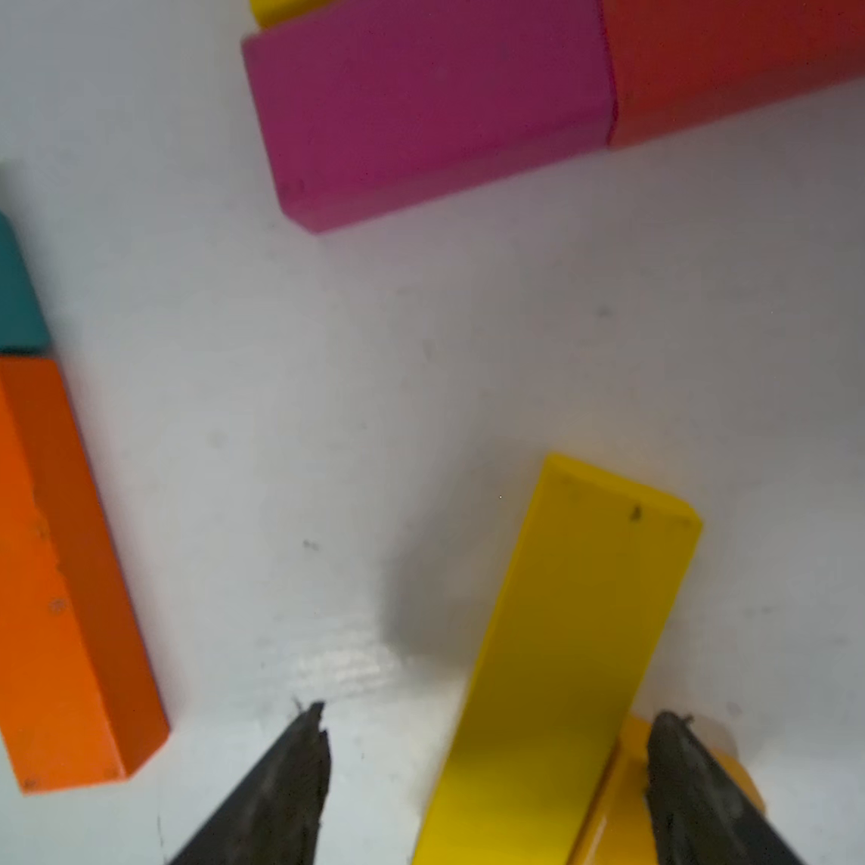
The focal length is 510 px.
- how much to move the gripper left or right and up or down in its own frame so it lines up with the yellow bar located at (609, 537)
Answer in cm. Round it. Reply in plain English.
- Aligning the claw with the yellow bar located at (609, 537) in the end effector's frame takes 2 cm right and 3 cm up.
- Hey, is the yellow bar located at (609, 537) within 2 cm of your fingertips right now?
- no
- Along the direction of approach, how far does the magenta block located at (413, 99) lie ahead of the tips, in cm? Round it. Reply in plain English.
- The gripper's remaining advance to be level with the magenta block located at (413, 99) is 4 cm.
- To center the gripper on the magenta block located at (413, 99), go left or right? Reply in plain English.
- From the hand's current position, the magenta block located at (413, 99) is to the left.
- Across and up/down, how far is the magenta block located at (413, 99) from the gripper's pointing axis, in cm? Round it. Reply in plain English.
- The alignment correction needed for the magenta block located at (413, 99) in the gripper's own frame is 1 cm left and 10 cm up.
